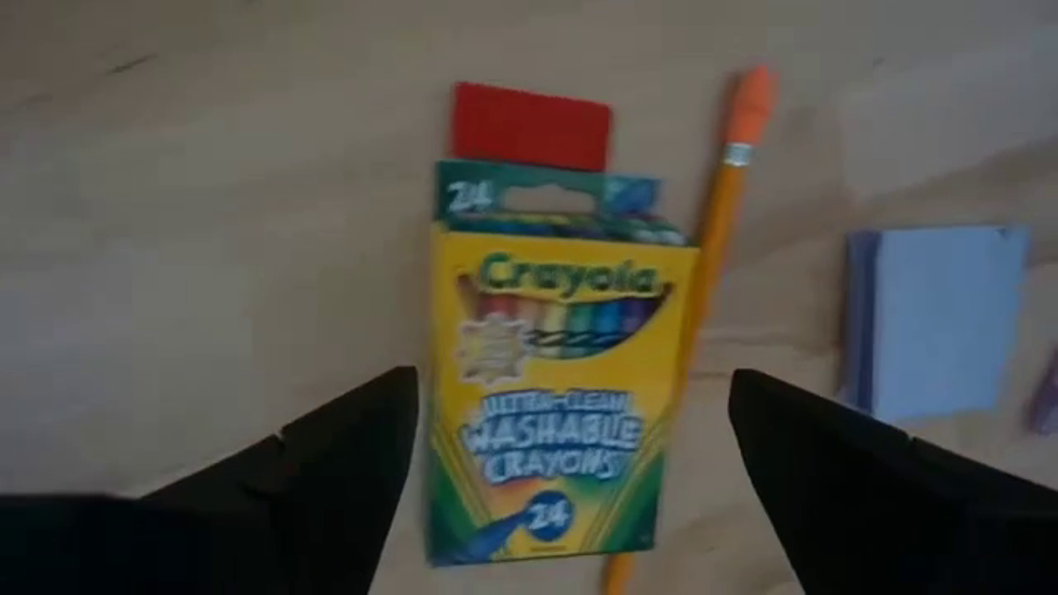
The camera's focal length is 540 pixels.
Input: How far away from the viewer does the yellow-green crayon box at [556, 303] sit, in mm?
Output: It's 145 millimetres away.
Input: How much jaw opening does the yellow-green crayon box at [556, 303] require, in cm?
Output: Something like 6.9 centimetres.
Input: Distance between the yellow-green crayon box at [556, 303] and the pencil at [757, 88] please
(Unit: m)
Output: Roughly 0.097 metres.
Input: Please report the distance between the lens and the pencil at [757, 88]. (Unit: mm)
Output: It's roughly 169 millimetres from the lens.
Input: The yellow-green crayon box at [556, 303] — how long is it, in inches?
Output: It comes to about 4.6 inches.
